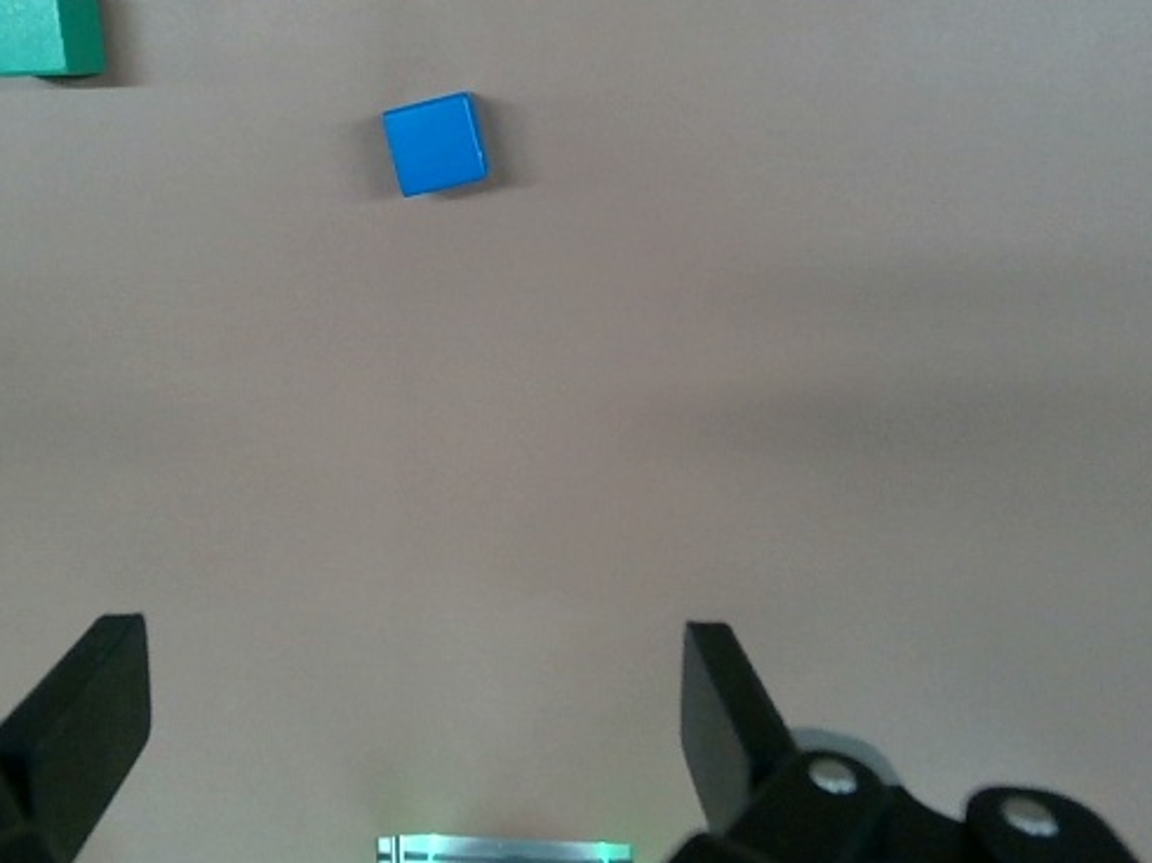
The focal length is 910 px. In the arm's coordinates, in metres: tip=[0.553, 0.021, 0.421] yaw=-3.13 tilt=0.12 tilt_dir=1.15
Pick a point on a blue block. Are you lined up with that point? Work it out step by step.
Blue block: pixel (436, 135)
Going straight down, the gripper lands at: (496, 252)
Offset right in the picture ~ -0.031 m
Offset up in the picture ~ 0.074 m
Picture right, in the arm's axes = (cos(yaw), sin(yaw)) = (cos(-3.13), sin(-3.13)) = (-1.000, -0.012)
Picture up, in the arm's axes = (-sin(yaw), cos(yaw)) = (0.012, -1.000)
Move = offset right * picture right + offset up * picture up = -0.031 * (-1.000, -0.012) + 0.074 * (0.012, -1.000) = (0.032, -0.074) m
Goal = tip + move = (0.553, 0.021) + (0.032, -0.074) = (0.585, -0.053) m
Distance to move = sqrt(0.032**2 + (-0.074)**2) = 0.081 m
Lined up (within 0.02 m)? 0.081 >= 0.02, so no
